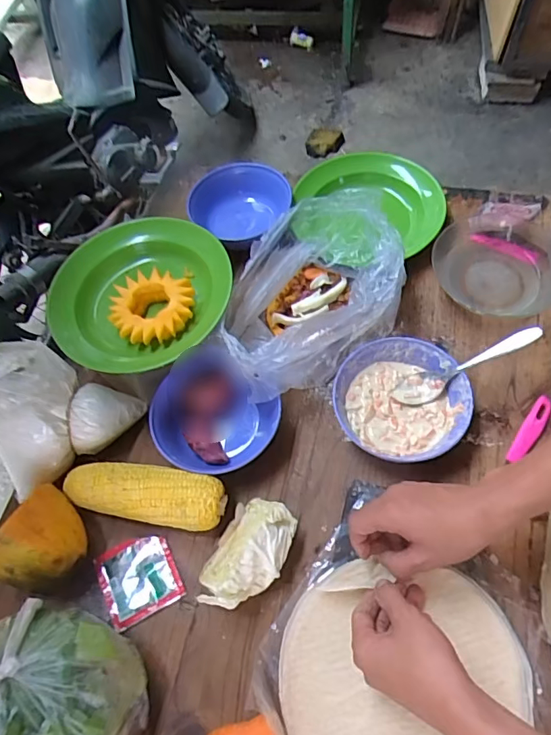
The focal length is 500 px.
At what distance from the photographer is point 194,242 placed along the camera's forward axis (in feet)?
2.08

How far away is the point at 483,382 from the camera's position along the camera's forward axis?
60.0 cm

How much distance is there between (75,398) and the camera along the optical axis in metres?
0.58

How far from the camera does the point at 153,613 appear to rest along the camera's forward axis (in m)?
0.52

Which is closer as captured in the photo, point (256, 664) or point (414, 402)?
point (256, 664)

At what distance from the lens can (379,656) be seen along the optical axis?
398 mm

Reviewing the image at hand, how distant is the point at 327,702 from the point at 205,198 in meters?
0.71

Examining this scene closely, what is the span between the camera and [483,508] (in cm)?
40.6

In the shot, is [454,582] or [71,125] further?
[71,125]

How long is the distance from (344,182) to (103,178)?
4.532ft

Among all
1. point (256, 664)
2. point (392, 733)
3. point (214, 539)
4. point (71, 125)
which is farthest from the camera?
point (71, 125)

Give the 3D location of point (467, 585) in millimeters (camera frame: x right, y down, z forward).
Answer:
(186, 211, 480)

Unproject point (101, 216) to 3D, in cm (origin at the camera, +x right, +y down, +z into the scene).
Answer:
(-68.5, -59.5, 196.9)

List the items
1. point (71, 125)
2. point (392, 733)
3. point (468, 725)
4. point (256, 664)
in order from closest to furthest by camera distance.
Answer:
point (468, 725), point (392, 733), point (256, 664), point (71, 125)

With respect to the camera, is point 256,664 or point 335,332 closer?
point 256,664

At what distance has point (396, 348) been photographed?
59.8 centimetres

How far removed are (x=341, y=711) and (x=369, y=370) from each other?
0.35m

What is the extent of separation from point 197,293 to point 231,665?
0.41 m

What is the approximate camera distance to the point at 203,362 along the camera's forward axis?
1.953 feet

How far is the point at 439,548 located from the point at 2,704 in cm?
37.8

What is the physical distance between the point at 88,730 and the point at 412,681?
26.4 cm

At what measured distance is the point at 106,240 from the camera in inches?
26.15

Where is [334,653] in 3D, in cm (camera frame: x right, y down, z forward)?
(5.6, 27.0, 46.6)
